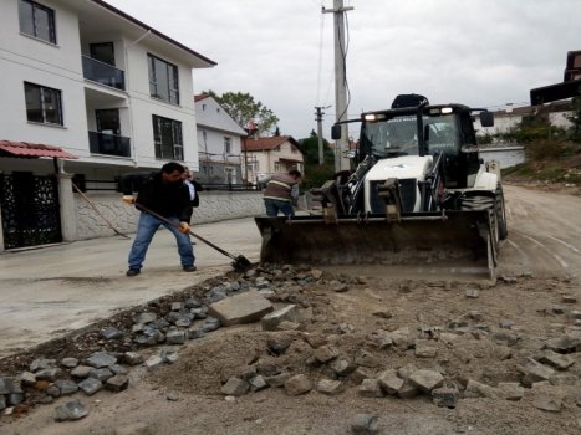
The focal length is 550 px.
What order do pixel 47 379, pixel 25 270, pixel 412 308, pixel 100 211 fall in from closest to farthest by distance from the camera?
1. pixel 47 379
2. pixel 412 308
3. pixel 25 270
4. pixel 100 211

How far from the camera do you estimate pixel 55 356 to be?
4.53 meters

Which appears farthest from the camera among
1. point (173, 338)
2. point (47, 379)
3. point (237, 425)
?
point (173, 338)

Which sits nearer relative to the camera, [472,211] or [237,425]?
[237,425]

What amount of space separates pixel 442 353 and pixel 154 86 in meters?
22.6

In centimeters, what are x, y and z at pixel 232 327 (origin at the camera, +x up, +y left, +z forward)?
(-106, 56, 536)

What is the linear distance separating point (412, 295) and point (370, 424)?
3.50m

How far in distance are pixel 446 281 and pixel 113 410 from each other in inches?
180

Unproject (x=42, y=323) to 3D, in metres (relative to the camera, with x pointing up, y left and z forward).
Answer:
(-1.01, 2.35, 5.32)

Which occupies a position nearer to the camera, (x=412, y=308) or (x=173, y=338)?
(x=173, y=338)

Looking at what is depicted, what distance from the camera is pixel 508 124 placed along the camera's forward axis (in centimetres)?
5143

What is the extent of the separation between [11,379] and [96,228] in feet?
40.5

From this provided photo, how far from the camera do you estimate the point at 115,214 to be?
16.6m

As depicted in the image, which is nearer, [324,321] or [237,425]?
[237,425]

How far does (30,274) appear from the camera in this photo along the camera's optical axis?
891 centimetres

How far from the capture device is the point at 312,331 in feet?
16.4

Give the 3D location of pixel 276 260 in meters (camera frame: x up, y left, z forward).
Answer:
(-0.64, 0.20, 8.29)

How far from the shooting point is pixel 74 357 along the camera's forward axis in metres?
4.57

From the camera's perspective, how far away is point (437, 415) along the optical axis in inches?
129

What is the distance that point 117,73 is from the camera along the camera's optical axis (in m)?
22.1

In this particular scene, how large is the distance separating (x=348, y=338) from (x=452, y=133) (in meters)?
5.80

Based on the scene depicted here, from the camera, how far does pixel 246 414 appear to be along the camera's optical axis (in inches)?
138

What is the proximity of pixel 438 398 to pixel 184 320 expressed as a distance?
2.88 m
